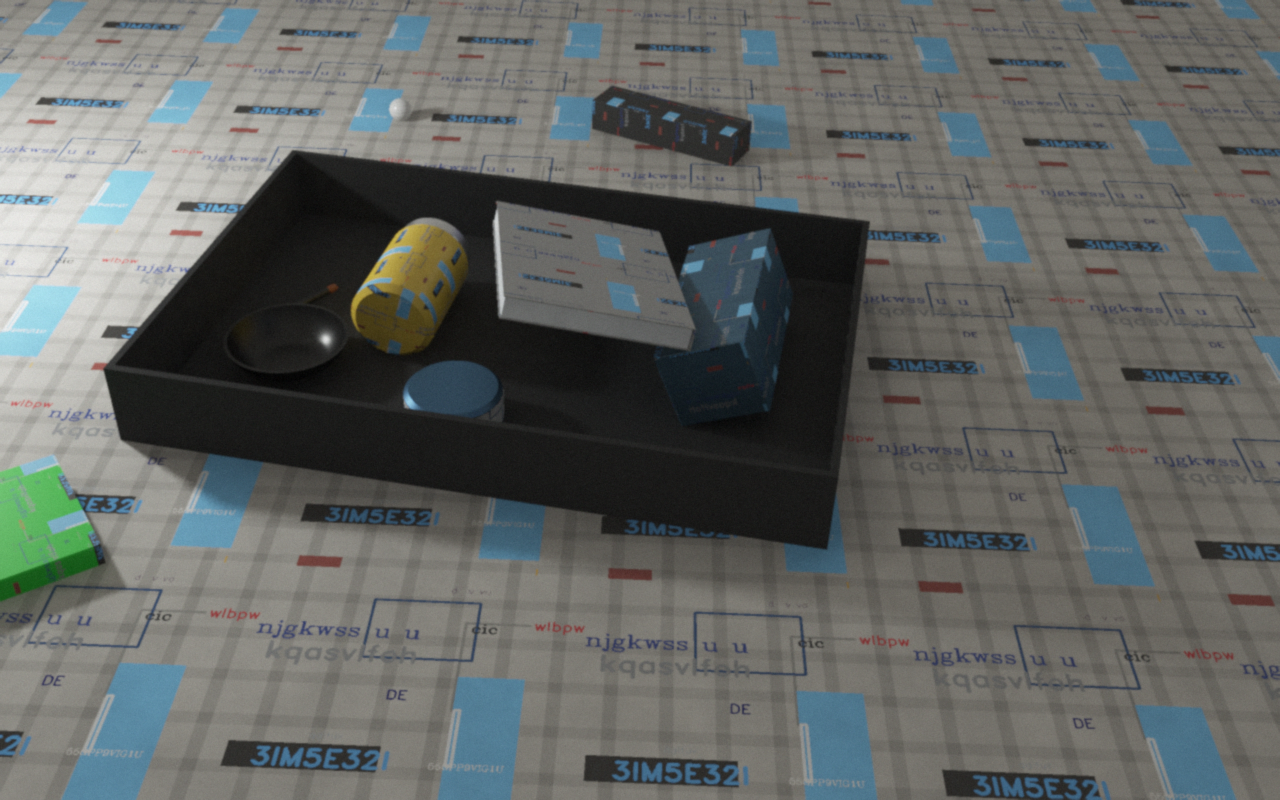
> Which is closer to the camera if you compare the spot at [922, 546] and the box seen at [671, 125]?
the spot at [922, 546]
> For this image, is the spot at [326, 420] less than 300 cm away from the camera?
yes
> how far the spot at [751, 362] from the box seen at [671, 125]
approx. 54 cm
